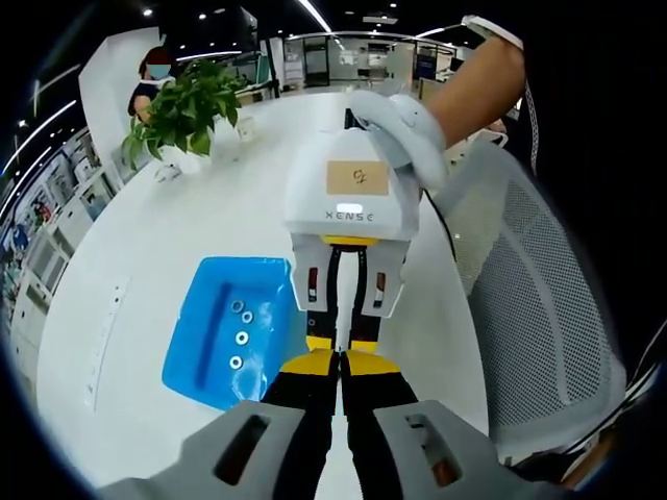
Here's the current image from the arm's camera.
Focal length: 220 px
pos of the tan label relative to cam, x right, y down, z forward, in centimeters
Answer:
(0.5, -3.1, 8.9)
